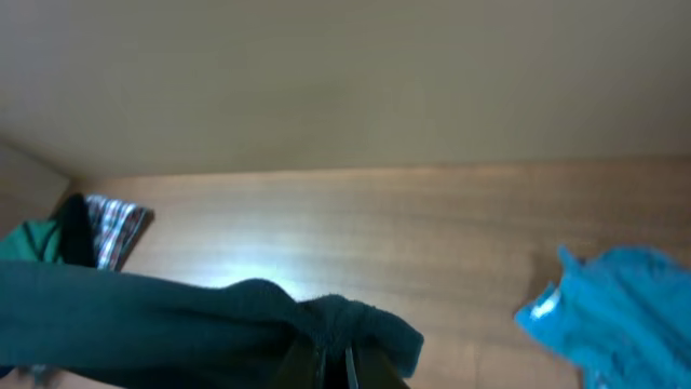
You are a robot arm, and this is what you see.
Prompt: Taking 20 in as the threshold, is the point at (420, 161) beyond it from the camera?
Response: yep

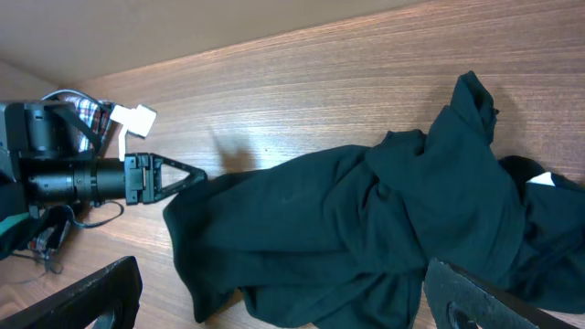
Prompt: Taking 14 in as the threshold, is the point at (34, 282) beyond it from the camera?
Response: yep

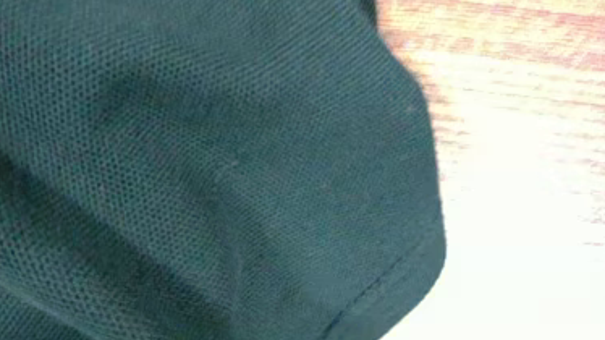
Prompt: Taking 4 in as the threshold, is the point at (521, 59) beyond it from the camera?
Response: yep

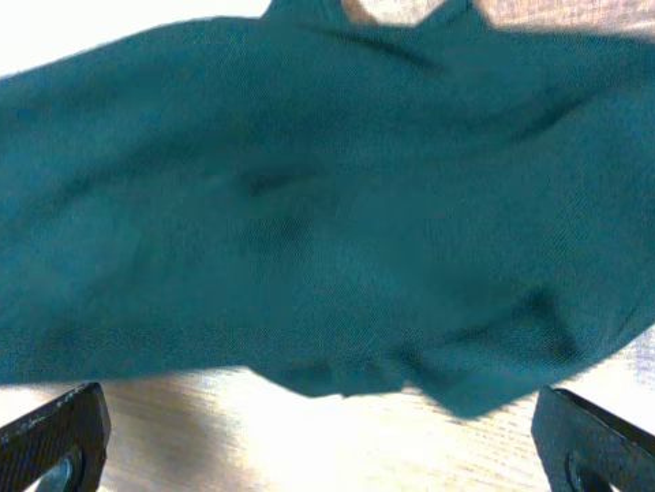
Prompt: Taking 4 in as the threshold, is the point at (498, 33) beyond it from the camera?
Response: yep

